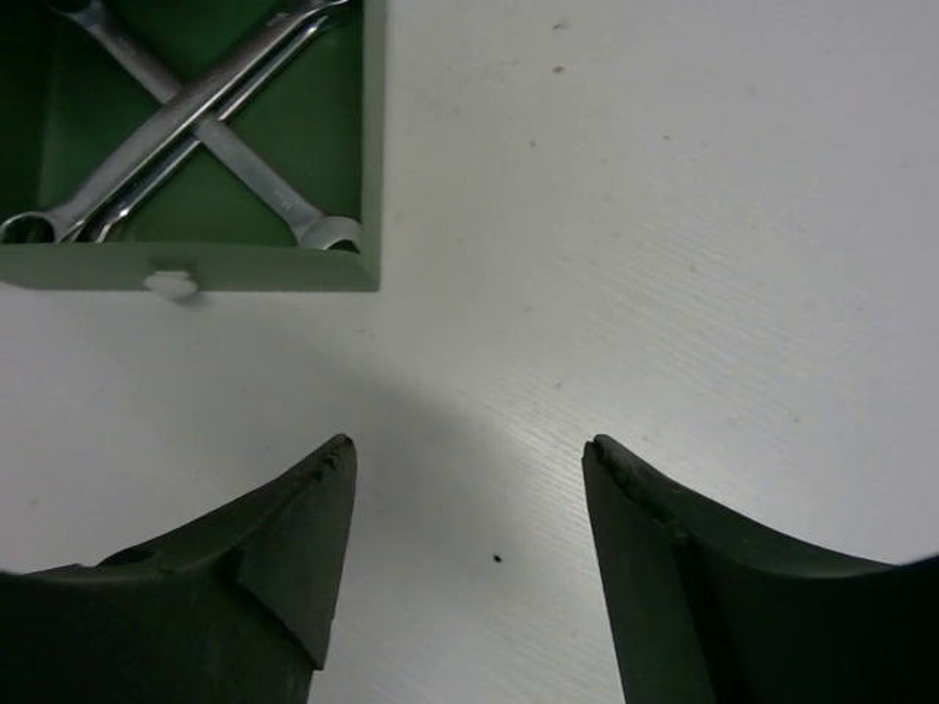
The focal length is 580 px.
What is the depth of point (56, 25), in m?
0.31
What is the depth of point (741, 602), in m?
0.06
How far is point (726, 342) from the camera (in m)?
0.29
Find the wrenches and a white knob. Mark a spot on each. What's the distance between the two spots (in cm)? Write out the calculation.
Wrenches: at (206, 125), depth ≈ 29.3 cm
White knob: at (173, 282), depth ≈ 25.5 cm
Offset in the image plane ≈ 8.5 cm
Depth offset = 29.3 - 25.5 = 3.8 cm
Total distance = √(offset in the image plane² + depth offset²) = √(8.5² + 3.8²) = 9.3 cm
